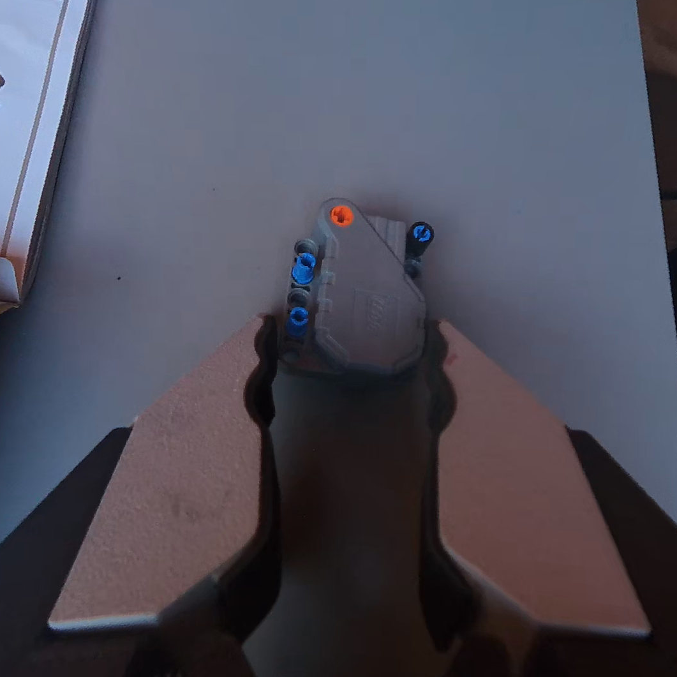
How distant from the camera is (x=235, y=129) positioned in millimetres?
176

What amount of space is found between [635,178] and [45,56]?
0.728 feet

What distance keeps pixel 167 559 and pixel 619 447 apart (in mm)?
161

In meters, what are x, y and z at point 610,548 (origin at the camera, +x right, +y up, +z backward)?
(0.038, -0.030, -0.069)

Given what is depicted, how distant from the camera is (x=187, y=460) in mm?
86

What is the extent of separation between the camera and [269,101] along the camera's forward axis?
18.3cm

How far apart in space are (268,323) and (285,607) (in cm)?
7.5

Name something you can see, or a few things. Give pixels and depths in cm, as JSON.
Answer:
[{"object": "grey lego motor block", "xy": [360, 291], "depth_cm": 14.1}]

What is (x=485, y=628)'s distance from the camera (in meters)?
0.065

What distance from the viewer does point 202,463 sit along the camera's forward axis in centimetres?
8.5

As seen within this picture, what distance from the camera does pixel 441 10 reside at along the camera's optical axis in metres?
0.220

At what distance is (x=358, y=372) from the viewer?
13.8 centimetres

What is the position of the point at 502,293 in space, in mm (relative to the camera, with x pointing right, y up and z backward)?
(59, 15, -183)

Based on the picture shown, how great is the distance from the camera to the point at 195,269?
15.6cm
